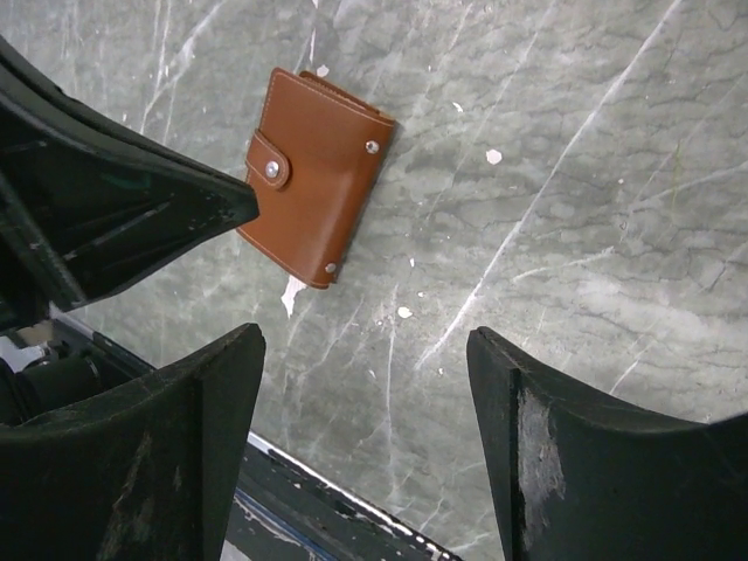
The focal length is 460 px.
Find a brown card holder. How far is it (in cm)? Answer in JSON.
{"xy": [318, 146], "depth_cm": 24.8}
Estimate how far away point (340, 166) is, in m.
0.243
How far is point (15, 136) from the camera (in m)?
0.130
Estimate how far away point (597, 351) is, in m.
0.204
